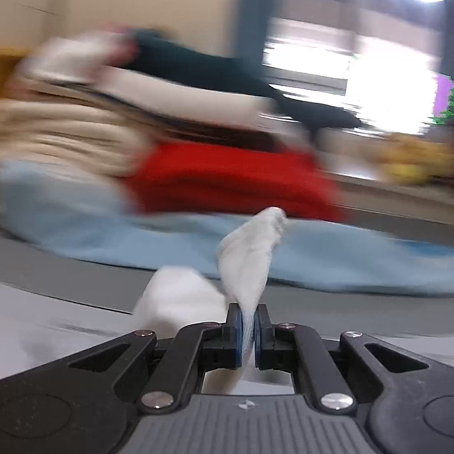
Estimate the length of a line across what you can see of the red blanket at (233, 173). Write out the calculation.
Actual size ≈ 16.8 cm
Edges: (232, 212), (235, 147)
Size in pixels = √((235 − 232)² + (212 − 147)²) = 65 px
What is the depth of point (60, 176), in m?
0.65
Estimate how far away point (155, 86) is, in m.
0.76
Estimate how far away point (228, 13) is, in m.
1.33
